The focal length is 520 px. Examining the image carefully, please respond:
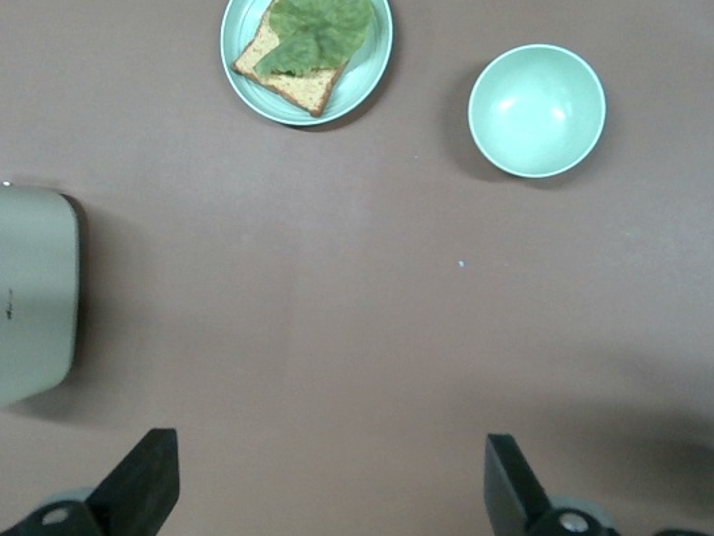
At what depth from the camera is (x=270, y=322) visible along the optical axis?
63.0 cm

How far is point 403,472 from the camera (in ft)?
2.015

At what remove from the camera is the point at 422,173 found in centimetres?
59.7

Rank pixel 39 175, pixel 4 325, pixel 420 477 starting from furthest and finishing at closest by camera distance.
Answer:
pixel 39 175, pixel 420 477, pixel 4 325

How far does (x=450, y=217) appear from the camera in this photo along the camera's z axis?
23.40 inches

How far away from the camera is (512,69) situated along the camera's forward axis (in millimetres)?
543

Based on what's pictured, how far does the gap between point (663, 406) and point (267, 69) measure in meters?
0.578

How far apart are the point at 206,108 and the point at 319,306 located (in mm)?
276

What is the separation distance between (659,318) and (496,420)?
212 mm

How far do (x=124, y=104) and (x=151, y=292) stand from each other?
236 mm

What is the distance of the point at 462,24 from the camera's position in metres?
0.584

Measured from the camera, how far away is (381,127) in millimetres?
602

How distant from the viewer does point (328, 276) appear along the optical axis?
618 mm

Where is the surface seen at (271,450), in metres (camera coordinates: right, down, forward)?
(-0.104, 0.222, 0.637)

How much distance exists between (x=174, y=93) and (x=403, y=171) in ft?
0.973

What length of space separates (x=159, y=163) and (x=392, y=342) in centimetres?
35.8

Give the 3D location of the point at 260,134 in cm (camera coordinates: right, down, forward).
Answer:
(-11.5, -16.0, 62.3)

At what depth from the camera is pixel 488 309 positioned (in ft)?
1.943

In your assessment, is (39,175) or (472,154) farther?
(39,175)

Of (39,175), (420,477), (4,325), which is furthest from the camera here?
(39,175)

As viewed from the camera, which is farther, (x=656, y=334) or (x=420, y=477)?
(x=420, y=477)

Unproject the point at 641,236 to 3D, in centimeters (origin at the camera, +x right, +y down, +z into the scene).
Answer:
(31.3, -3.5, 56.5)

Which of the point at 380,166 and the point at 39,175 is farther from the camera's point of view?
the point at 39,175
